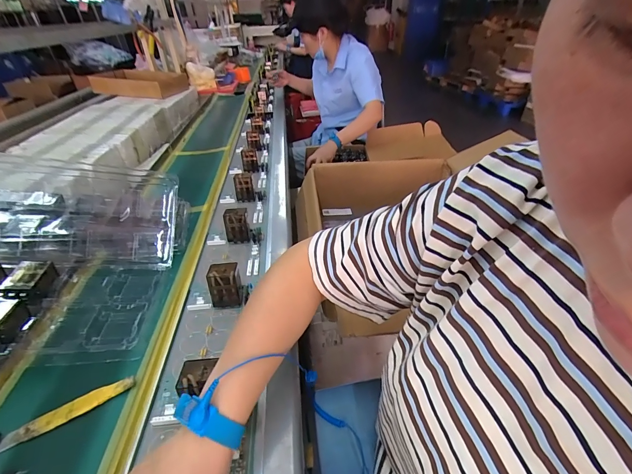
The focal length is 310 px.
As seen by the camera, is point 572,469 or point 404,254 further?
point 404,254

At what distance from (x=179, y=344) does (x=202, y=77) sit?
1.621 meters

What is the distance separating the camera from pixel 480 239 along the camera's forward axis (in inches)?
8.83

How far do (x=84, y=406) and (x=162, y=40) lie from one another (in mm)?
1677

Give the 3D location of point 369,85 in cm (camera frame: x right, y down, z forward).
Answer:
(21.8, -62.3, 127.8)

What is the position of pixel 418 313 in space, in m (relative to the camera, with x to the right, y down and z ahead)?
(0.093, 0.069, 0.281)

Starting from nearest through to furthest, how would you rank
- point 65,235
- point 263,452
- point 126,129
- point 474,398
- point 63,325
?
point 474,398 < point 263,452 < point 63,325 < point 65,235 < point 126,129

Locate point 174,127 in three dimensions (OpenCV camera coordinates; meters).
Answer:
(-0.624, -0.482, 1.369)

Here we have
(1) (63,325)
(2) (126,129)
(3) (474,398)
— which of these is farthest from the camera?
(2) (126,129)

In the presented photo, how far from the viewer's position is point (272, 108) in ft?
4.722

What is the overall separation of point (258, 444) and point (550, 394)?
27.7cm

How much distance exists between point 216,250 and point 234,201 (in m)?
0.182

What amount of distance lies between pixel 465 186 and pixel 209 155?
890mm

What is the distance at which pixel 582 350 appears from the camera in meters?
0.168

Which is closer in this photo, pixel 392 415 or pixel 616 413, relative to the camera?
pixel 616 413

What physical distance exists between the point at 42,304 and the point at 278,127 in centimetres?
113.4

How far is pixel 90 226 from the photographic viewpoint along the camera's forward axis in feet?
1.731

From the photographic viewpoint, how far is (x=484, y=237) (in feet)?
0.731

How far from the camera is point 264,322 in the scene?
32.6cm

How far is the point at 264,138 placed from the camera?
3.475 feet

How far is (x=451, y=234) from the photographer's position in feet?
0.804

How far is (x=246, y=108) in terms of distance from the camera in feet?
4.647

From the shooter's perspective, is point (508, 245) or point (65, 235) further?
point (65, 235)
